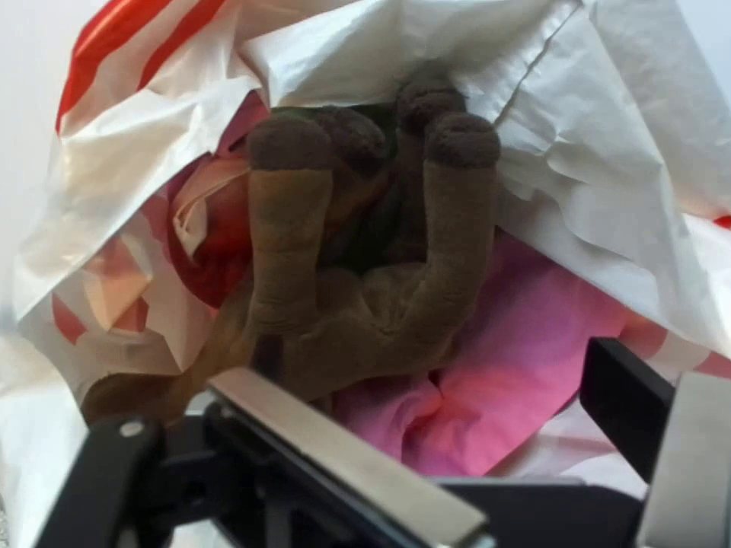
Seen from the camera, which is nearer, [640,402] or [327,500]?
[327,500]

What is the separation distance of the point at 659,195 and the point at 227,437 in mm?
169

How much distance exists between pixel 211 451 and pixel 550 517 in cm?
6.1

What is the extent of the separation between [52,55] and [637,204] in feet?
1.158

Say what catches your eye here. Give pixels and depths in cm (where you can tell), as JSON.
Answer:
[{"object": "brown toy", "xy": [365, 342]}, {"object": "white bag", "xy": [609, 175], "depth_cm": 20.6}]

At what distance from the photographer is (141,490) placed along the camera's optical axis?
0.277ft

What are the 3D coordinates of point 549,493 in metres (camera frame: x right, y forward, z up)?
(0.030, 0.095, -0.037)

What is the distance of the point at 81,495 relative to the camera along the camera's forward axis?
0.083 metres

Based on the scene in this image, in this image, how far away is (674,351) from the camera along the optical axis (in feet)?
0.835

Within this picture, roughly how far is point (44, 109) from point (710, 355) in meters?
0.407

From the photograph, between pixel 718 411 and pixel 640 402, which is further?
pixel 640 402

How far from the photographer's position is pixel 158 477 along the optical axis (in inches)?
3.94

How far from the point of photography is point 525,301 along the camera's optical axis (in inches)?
10.02

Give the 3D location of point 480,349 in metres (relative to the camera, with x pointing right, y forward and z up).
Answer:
(0.051, 0.255, -0.034)

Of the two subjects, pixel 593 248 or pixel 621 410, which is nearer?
pixel 621 410

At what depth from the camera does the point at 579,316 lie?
24.7 cm

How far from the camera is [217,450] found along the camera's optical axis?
0.106 metres

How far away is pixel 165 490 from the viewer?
0.104m
